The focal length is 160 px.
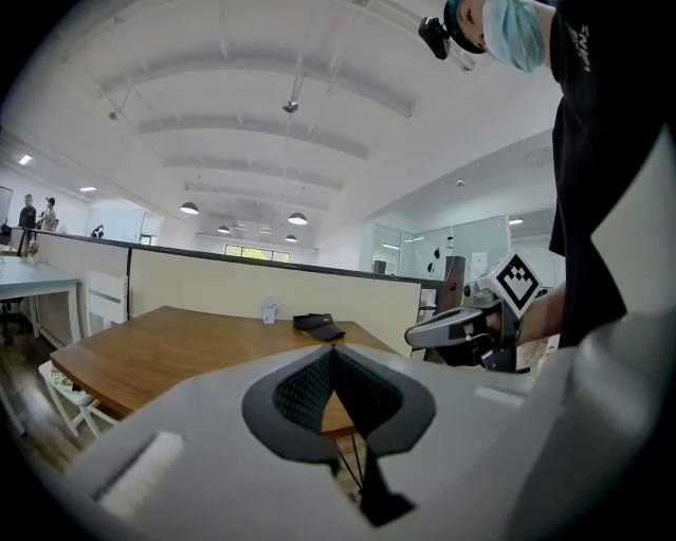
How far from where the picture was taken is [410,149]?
187.4cm

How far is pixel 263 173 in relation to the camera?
357.6 cm

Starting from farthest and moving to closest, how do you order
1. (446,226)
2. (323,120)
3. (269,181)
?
(269,181) → (446,226) → (323,120)

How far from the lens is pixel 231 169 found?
3.245 m

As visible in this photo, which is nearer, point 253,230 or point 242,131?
point 242,131

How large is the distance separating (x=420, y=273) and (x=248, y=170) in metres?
5.291

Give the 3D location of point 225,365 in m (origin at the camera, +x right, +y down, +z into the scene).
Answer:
(-0.277, 0.240, 0.314)

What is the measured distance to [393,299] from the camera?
0.988m

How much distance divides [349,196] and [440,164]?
280.9 cm

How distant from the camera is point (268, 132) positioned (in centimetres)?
245.0

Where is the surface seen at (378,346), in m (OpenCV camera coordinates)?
(0.154, 0.292, 0.570)

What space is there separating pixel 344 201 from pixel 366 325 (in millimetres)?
4038

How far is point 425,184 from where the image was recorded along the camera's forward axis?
1.673 metres

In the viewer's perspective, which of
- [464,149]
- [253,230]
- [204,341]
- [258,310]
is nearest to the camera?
[204,341]

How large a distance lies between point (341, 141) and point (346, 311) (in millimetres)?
3497

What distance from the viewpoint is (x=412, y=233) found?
165.79 inches

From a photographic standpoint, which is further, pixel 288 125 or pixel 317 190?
pixel 317 190

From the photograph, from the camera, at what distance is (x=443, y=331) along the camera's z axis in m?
0.165

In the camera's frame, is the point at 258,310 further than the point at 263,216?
No

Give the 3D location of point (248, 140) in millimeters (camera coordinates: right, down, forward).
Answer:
(-1933, -2814, 2562)

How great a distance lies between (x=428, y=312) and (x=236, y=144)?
462.3 cm

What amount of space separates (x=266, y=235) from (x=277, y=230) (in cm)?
46.7

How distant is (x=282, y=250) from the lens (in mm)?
5539
